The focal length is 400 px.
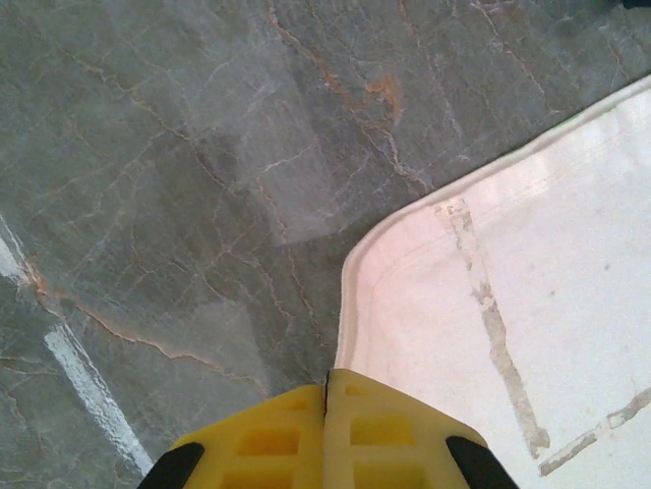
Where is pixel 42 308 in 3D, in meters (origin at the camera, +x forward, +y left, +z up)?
(0.142, 0.100, -0.022)

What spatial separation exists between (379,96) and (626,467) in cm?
28.3

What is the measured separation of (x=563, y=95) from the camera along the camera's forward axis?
0.187 meters

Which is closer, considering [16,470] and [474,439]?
[474,439]

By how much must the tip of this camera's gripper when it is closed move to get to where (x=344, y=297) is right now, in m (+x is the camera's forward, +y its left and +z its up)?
(0.080, -0.009, 0.012)

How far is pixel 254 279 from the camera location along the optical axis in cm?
16.3

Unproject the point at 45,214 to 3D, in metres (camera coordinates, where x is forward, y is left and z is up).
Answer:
(0.137, 0.095, 0.011)

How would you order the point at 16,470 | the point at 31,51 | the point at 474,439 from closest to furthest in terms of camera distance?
the point at 474,439, the point at 31,51, the point at 16,470

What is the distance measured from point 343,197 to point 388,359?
0.077 metres

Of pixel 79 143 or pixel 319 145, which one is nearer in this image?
pixel 79 143

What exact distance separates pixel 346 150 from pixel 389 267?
0.054 metres

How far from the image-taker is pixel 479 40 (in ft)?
0.557

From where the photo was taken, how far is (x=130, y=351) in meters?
0.154

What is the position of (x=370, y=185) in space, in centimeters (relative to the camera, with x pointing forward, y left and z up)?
(16.9, -2.1, 2.5)

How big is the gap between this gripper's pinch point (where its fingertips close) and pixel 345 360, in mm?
84

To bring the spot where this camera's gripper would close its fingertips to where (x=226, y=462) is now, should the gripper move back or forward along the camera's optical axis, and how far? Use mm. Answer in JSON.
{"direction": "back", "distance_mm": 34}

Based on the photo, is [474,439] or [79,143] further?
[79,143]

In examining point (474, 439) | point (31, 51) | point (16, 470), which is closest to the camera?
point (474, 439)

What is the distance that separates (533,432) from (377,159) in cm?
18.2

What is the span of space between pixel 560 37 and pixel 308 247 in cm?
15.0

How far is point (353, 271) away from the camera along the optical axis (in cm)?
17.2

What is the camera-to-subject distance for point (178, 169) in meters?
0.146

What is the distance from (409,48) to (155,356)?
16.0 centimetres

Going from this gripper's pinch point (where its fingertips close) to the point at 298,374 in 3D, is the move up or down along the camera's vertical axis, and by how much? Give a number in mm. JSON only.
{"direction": "down", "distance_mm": 22}

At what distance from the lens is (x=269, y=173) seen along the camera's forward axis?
0.156 m

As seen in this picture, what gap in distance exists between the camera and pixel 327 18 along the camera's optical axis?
0.495ft

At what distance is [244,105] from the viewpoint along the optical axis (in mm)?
149
